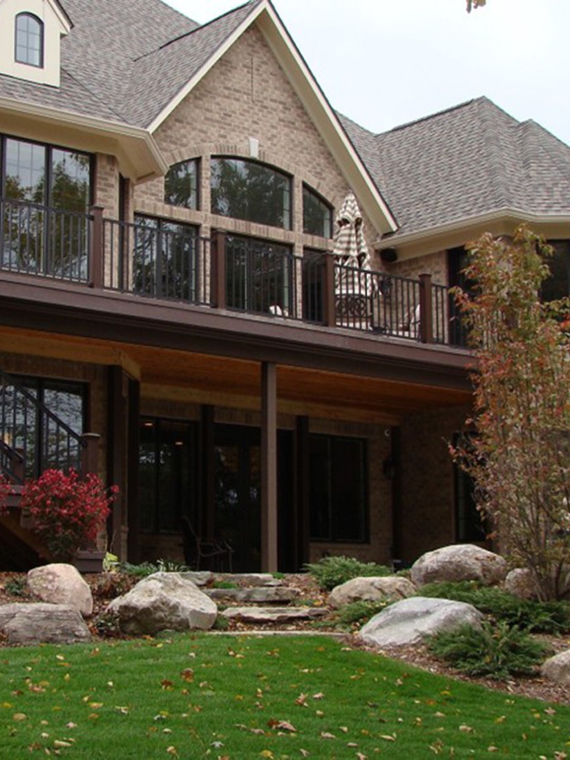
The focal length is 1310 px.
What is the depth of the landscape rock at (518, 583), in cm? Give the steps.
Edges: (503, 585), (536, 585)
Actual span ≈ 31.0 cm
Apparent span = 536 - 503 = 33 px
Distance = focal length · actual span / apparent span = 1310 · 31.0 / 33 = 1230.6 cm
